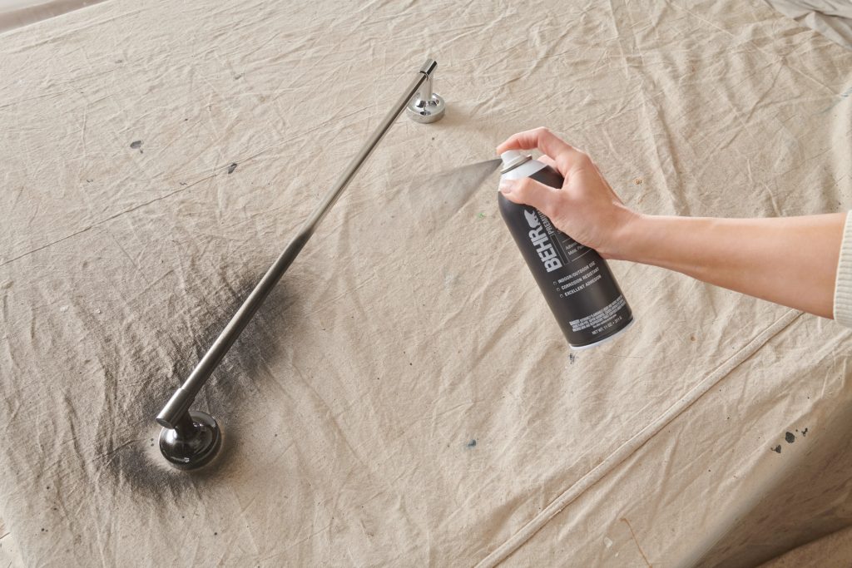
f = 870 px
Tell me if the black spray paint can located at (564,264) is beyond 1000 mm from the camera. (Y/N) N
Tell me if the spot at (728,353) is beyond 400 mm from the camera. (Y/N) Y
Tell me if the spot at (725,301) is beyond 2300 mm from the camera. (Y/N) N
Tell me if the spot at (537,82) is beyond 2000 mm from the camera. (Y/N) N
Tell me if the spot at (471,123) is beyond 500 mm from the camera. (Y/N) Y
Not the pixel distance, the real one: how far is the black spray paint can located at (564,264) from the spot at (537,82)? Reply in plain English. As the crow flies, the black spray paint can located at (564,264) to the spot at (537,82) is 44.8 cm.
